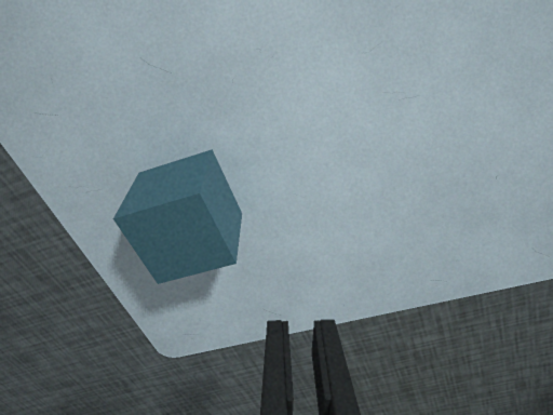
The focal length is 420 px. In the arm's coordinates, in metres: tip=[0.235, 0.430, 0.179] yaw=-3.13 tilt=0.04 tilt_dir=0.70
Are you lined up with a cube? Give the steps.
Cube: pixel (181, 218)
Spot straight below the gripper: (290, 167)
Offset right in the image ≈ -0.047 m
Offset up in the image ≈ -0.003 m
Image right, in the arm's axes = (cos(yaw), sin(yaw)) = (cos(-3.13), sin(-3.13)) = (-1.000, -0.012)
Image up, in the arm's axes = (-sin(yaw), cos(yaw)) = (0.012, -1.000)
Move = offset right × image right + offset up × image up = -0.047 × (-1.000, -0.012) + (-0.003) × (0.012, -1.000) = (0.047, 0.004) m
New position = tip + move = (0.235, 0.430) + (0.047, 0.004) = (0.282, 0.434) m
Length of the move = √(0.047² + 0.004²) = 0.047 m
Lined up (within 0.02 m)? 0.047 ≥ 0.02, so no
